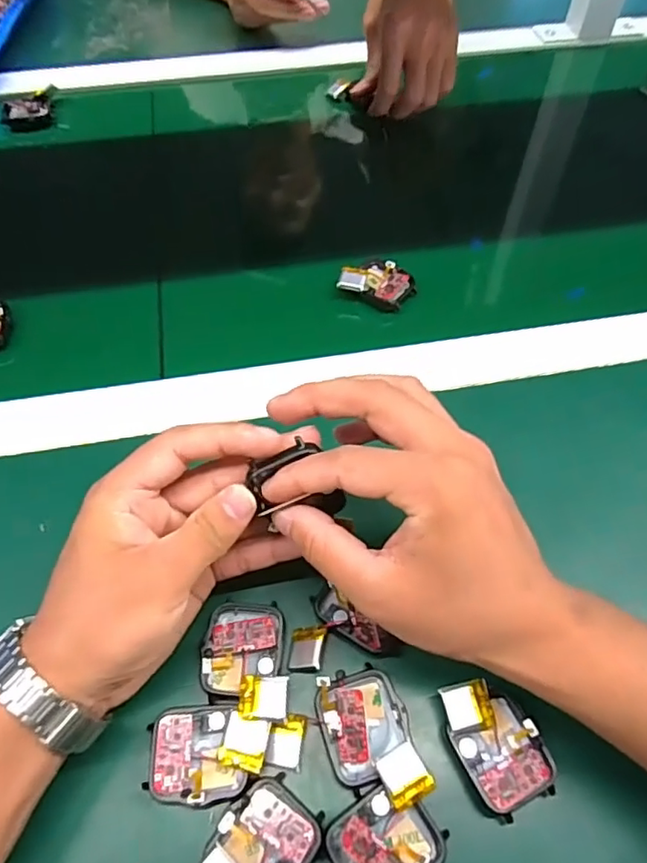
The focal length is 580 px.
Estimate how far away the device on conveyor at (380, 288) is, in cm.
42.7
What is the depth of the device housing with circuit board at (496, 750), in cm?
26.2
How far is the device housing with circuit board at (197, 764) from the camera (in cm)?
25.6
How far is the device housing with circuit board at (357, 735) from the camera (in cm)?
26.2
